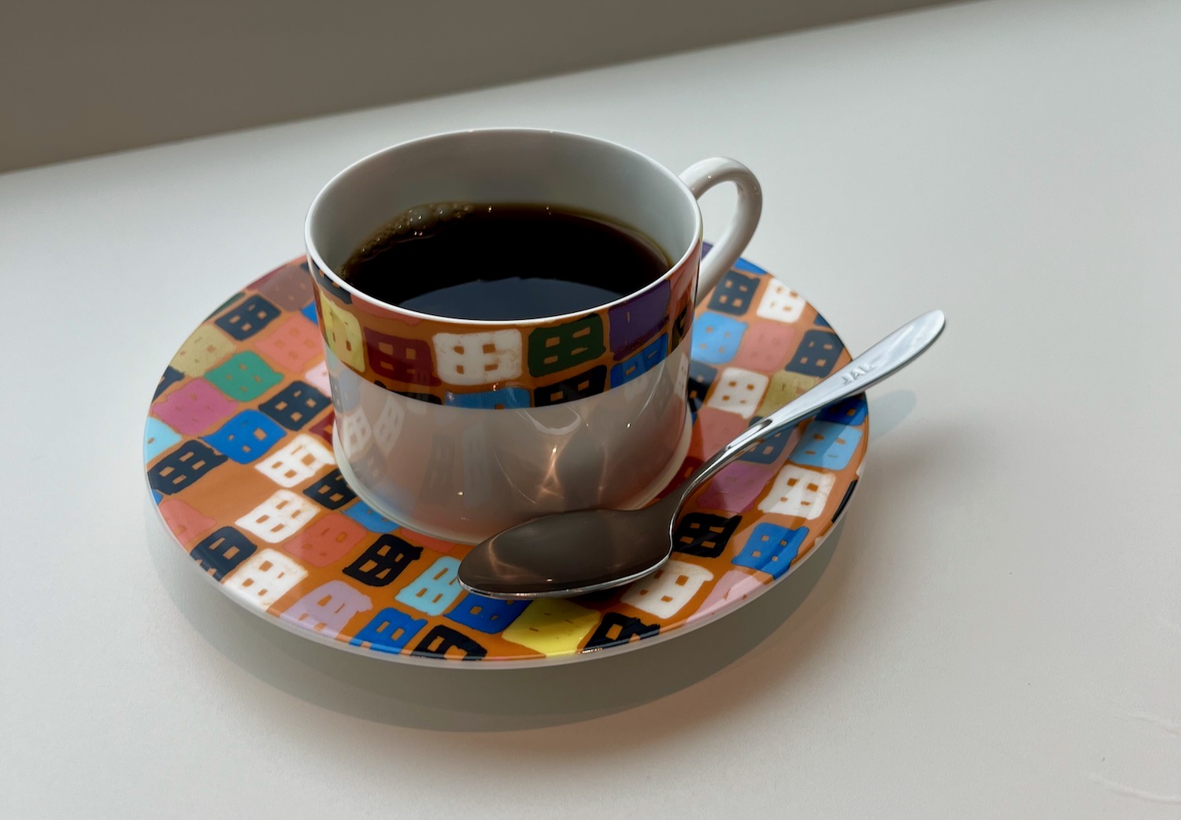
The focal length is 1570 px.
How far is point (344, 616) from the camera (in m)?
0.31
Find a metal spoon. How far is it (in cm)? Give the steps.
Pixel: (651, 527)
Edges: (484, 595), (942, 328)
Span in the image = √((942 − 484)² + (595 − 328)²) = 530 px
Actual span ≈ 10.8 cm
Distance from the camera = focal length × actual span ÷ span in the image = 1570 × 10.8 ÷ 530 = 32.0 cm
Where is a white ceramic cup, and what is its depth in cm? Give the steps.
Pixel: (503, 377)
Edges: (361, 498), (701, 161)
Span in the image = √((701 − 361)² + (498 − 161)²) = 479 px
Actual span ≈ 10.0 cm
Distance from the camera = focal length × actual span ÷ span in the image = 1570 × 10.0 ÷ 479 = 32.8 cm
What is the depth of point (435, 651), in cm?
29.9
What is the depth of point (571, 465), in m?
0.33
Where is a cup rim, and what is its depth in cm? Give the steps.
Pixel: (498, 323)
Edges: (304, 241), (701, 224)
Span in the image = √((701 − 304)² + (241 − 224)²) = 397 px
Actual span ≈ 8.0 cm
Distance from the camera = focal length × actual span ÷ span in the image = 1570 × 8.0 ÷ 397 = 31.6 cm
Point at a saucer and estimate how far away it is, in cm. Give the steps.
Pixel: (404, 578)
Edges: (156, 495), (853, 484)
Span in the image = √((853 − 156)² + (495 − 484)²) = 697 px
Actual span ≈ 14.9 cm
Distance from the camera = focal length × actual span ÷ span in the image = 1570 × 14.9 ÷ 697 = 33.6 cm
